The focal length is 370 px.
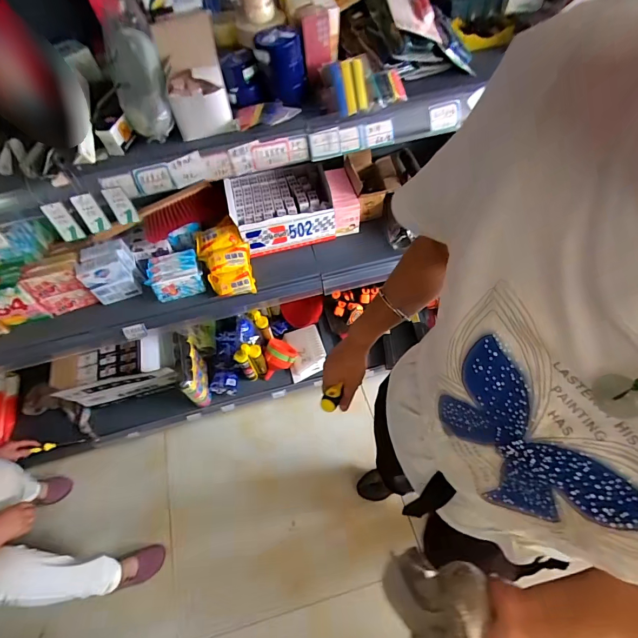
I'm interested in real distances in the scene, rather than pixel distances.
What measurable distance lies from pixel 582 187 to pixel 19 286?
1.046m

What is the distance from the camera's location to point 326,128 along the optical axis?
60.7 cm

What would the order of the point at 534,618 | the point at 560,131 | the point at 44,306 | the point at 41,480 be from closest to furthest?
the point at 560,131 → the point at 534,618 → the point at 44,306 → the point at 41,480

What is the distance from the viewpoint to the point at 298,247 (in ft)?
3.311

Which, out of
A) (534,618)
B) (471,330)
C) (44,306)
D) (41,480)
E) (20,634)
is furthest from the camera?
(41,480)

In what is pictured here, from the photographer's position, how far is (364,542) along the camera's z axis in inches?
50.30

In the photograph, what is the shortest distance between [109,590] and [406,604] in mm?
1103

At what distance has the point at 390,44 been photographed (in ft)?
1.944

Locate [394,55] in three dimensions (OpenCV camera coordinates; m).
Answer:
(0.124, -0.429, 0.605)

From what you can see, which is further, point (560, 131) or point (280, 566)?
point (280, 566)

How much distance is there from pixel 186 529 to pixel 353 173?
4.284 feet

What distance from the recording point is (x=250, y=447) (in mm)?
1421

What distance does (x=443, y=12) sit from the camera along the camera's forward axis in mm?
652

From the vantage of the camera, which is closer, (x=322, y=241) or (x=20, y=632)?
(x=322, y=241)

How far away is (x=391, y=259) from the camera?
0.966 meters

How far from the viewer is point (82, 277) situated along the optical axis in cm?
86.2

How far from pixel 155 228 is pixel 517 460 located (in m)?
0.966

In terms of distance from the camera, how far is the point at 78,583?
3.521 feet

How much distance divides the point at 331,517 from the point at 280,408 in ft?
1.394

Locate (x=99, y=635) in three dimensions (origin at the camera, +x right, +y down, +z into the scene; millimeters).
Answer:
(-694, 997, 1172)

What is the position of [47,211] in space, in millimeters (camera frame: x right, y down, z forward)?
(-428, -170, 587)

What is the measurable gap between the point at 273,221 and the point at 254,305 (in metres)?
0.218

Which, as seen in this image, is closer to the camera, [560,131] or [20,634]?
[560,131]
